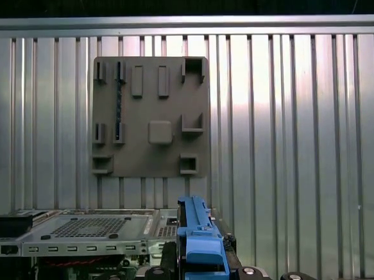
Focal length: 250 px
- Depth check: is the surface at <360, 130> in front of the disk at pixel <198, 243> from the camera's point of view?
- no
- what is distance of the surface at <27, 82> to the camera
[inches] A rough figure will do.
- roughly 18 inches
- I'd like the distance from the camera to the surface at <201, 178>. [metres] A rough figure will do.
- roughly 0.46 metres
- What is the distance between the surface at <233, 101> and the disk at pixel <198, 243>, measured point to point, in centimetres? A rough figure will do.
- roughly 37 centimetres
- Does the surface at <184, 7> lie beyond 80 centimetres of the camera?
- yes
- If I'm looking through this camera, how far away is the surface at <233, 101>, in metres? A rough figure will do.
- roughly 0.47 metres
